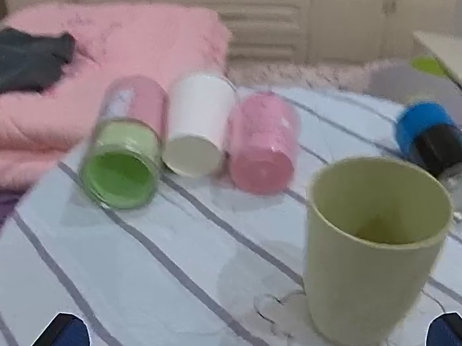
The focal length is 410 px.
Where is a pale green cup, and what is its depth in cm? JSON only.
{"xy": [371, 254], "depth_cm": 18.3}
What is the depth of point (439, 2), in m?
1.803
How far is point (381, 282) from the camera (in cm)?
19.3
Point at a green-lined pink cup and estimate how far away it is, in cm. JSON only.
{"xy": [125, 155], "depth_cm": 31.9}
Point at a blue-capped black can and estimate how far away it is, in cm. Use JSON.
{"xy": [444, 155], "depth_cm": 32.5}
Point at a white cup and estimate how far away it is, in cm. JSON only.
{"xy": [198, 135], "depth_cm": 33.9}
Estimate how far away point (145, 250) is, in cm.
30.4
